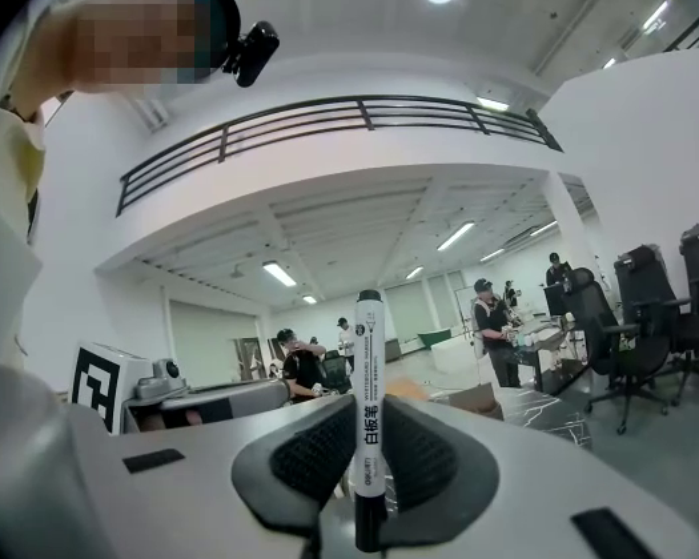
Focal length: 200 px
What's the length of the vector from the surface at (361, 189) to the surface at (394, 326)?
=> 532 centimeters
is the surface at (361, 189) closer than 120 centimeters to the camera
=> No
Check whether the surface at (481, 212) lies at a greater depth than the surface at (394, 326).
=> No
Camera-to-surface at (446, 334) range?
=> 619 centimeters
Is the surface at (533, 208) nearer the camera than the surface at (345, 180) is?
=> No
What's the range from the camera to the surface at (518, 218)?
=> 381 centimeters
